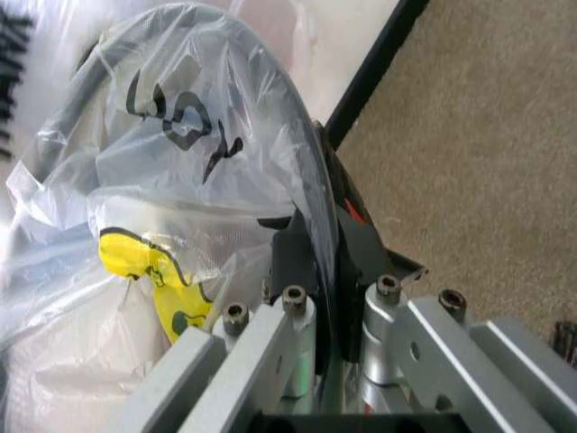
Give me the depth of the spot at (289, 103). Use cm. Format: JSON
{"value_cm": 12.0}
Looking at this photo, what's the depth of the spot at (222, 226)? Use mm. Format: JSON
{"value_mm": 140}
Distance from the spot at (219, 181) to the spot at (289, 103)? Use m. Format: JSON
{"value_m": 0.047}
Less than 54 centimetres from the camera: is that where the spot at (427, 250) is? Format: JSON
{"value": true}
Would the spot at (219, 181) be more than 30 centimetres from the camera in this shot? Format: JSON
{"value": false}
